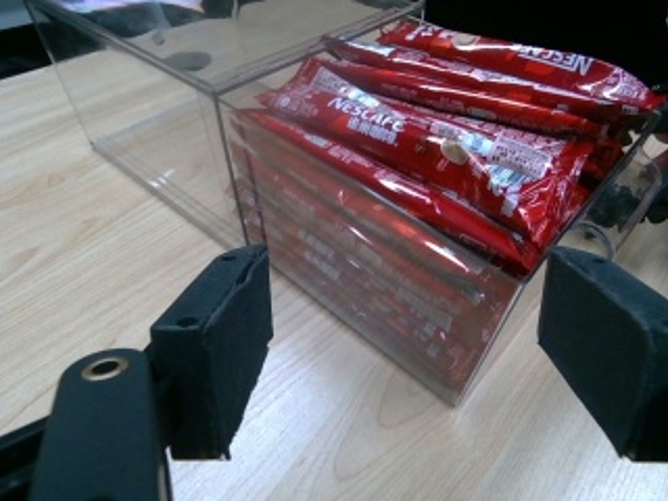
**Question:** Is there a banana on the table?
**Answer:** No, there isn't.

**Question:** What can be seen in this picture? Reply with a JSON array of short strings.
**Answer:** ["red Nescafe packets", "clear plastic container", "black gripper fingers", "light wood-grain tabletop"]

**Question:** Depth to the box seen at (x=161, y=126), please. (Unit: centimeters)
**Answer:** Somewhere near 24.2 cm.

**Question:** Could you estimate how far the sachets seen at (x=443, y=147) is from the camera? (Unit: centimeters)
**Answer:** Around 16.8 cm.

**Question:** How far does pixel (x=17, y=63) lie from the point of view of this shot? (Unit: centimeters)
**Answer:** Approximately 174.7 cm.

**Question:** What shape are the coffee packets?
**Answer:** They are long, narrow sticks.

